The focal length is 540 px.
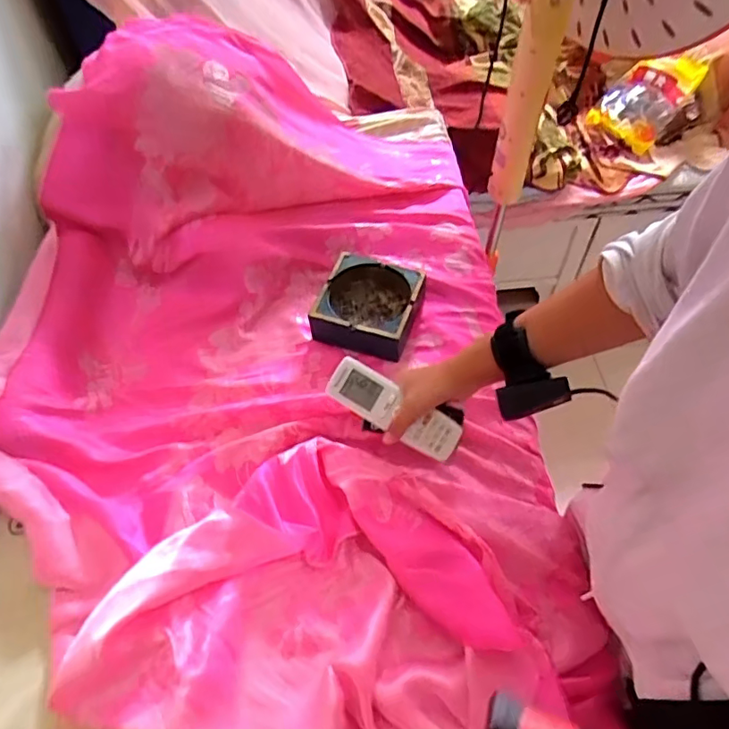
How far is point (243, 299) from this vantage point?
0.82 metres

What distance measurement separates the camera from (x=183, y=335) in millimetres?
822

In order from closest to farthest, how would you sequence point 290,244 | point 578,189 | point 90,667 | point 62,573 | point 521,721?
point 521,721, point 90,667, point 62,573, point 290,244, point 578,189

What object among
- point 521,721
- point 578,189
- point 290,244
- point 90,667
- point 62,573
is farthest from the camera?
point 578,189

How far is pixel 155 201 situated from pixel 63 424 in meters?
0.37

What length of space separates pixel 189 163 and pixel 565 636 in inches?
30.90

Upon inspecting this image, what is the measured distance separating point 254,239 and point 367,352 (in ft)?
0.80

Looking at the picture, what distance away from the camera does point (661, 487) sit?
1.230 feet

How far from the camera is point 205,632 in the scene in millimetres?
556

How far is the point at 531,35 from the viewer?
829 millimetres

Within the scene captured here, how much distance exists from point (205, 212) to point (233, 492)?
45.2 cm

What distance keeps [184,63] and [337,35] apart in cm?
77.2

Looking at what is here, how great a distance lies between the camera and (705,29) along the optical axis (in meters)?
0.80

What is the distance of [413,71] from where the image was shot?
58.66 inches

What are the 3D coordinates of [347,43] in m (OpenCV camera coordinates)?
(-0.046, -0.840, 1.410)

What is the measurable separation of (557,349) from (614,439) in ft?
0.45

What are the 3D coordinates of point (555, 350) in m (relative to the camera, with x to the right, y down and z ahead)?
(0.188, -0.014, 0.530)

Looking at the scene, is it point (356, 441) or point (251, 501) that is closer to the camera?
point (251, 501)

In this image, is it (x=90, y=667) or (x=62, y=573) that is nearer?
(x=90, y=667)

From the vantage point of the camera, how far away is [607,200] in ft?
4.85

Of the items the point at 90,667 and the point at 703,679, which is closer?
the point at 703,679

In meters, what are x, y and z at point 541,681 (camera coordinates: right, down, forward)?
(0.173, 0.309, 0.525)

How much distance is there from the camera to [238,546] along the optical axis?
610mm
